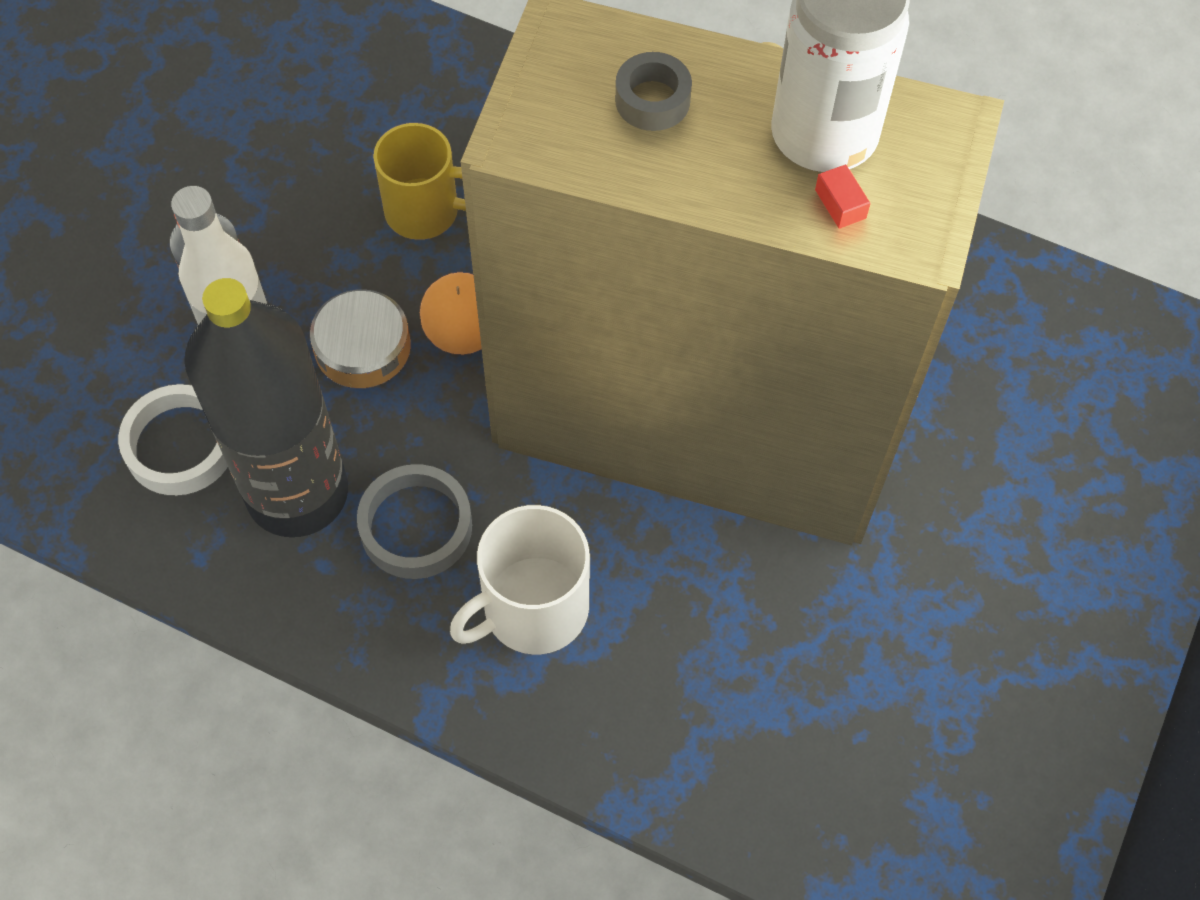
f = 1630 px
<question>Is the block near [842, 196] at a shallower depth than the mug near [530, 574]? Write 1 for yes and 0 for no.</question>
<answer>1</answer>
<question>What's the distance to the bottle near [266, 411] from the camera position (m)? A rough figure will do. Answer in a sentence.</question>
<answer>I'd estimate 1.2 meters.</answer>
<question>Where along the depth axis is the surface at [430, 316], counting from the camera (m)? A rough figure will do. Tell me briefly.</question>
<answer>1.4 meters, roughly.</answer>
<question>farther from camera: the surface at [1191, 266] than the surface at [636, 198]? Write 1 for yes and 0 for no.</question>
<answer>1</answer>
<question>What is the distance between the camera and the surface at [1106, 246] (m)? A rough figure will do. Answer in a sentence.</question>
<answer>It's roughly 2.5 meters from the lens.</answer>
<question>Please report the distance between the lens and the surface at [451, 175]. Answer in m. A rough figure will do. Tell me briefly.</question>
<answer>1.5 meters from the camera.</answer>
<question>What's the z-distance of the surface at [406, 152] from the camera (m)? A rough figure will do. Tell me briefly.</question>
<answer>1.5 meters or so.</answer>
